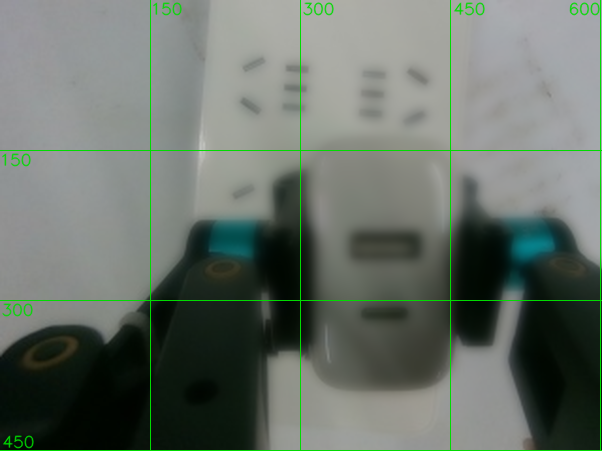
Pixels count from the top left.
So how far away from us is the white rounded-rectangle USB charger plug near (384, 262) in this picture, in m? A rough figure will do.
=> 0.09 m
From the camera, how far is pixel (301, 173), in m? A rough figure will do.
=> 0.13 m
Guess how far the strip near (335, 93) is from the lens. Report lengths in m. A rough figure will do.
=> 0.13 m
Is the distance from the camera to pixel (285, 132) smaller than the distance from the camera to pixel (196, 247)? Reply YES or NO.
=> NO
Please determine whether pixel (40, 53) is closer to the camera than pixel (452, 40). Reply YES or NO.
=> NO
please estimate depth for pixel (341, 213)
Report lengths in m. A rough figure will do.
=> 0.09 m
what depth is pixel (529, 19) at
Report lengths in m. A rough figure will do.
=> 0.15 m
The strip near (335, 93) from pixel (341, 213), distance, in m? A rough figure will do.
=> 0.06 m
